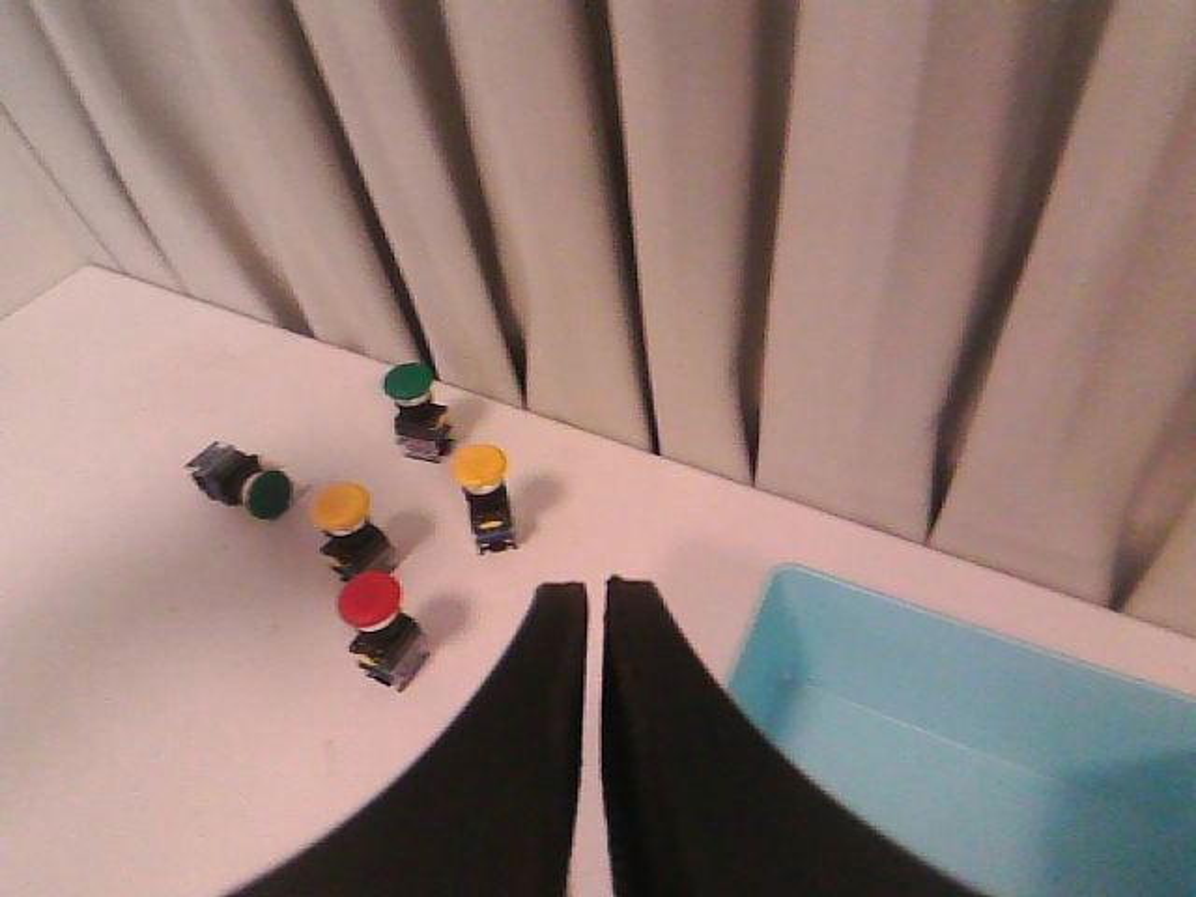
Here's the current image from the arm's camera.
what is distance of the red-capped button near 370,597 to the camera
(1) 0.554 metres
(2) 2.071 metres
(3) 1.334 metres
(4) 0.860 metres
(1)
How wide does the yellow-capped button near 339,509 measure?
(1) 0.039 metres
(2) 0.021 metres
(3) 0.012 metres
(1)
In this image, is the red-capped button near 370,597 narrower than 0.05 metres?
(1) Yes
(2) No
(1)
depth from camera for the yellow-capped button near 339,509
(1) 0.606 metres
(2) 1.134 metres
(1)
